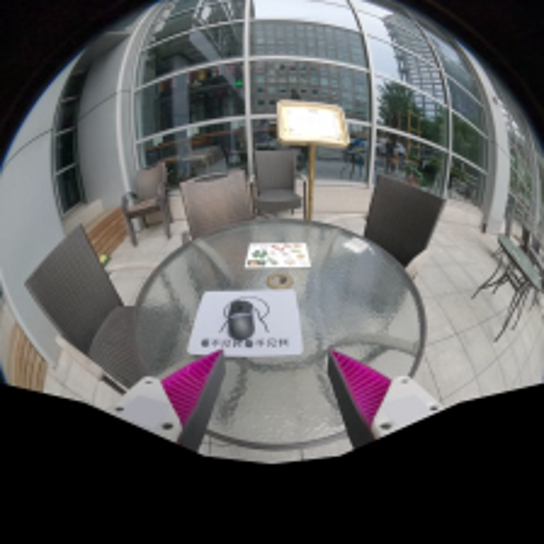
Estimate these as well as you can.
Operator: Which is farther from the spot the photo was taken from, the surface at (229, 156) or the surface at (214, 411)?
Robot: the surface at (229, 156)
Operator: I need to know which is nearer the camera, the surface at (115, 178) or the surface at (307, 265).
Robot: the surface at (307, 265)
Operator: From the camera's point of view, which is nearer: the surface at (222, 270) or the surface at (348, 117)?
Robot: the surface at (222, 270)
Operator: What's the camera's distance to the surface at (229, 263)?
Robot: 72.6 cm
